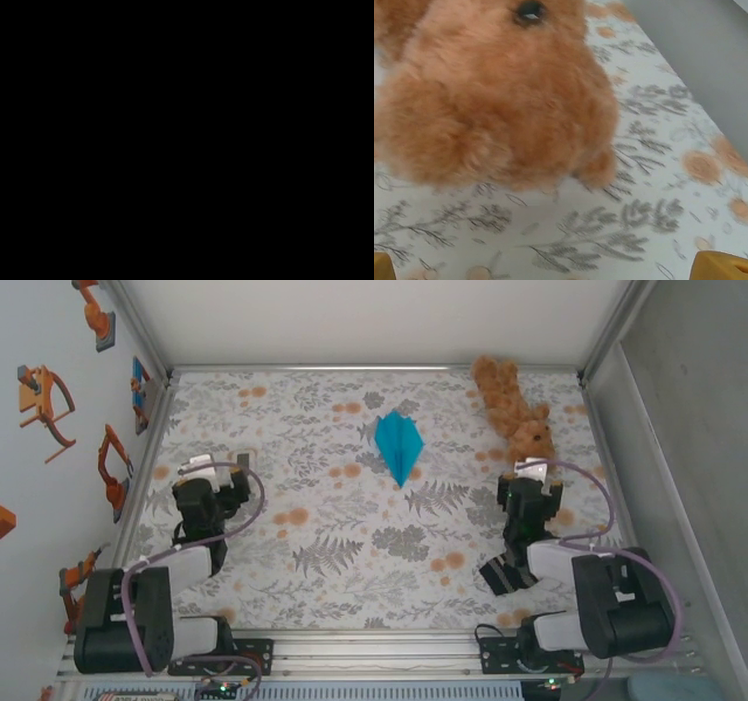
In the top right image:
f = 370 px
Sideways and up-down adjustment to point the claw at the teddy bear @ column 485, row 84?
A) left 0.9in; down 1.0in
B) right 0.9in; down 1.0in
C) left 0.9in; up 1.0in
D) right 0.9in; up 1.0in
C
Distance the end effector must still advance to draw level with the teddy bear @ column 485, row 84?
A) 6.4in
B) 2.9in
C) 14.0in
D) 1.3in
B
